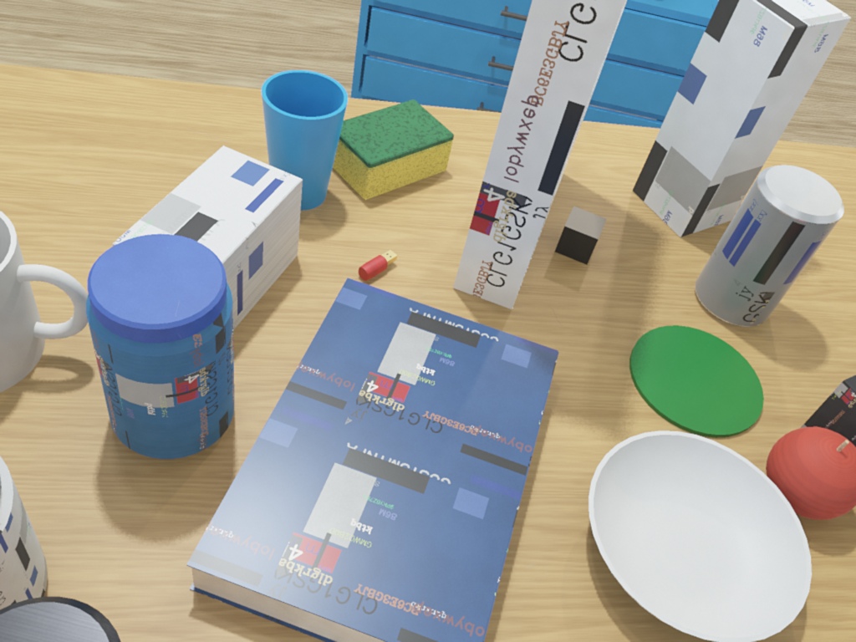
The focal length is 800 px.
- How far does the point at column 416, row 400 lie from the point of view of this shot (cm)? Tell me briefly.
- Looks like 51.9 centimeters.
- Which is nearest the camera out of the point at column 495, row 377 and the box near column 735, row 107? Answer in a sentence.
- Pretty sure it's the point at column 495, row 377.
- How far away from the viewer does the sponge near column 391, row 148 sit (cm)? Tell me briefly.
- Around 67.9 centimeters.
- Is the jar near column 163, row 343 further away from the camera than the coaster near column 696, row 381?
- no
